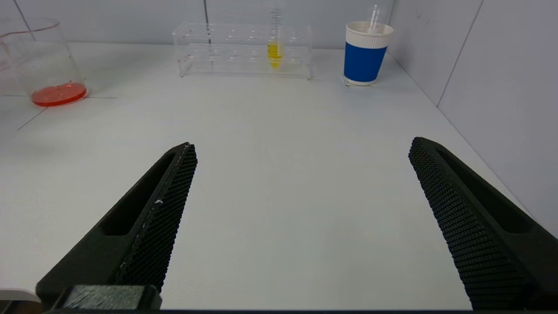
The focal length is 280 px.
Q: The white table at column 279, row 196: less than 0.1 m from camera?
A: No.
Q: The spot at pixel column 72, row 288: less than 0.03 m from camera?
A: No.
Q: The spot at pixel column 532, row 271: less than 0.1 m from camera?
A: Yes.
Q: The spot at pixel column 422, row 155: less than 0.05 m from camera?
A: No.
